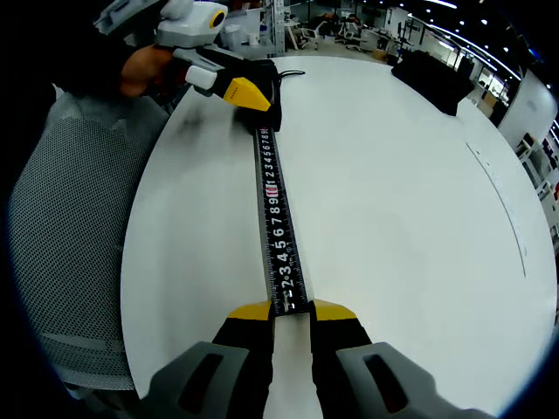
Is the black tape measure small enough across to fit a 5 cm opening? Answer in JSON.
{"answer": true}

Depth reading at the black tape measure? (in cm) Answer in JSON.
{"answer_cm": 12.7}

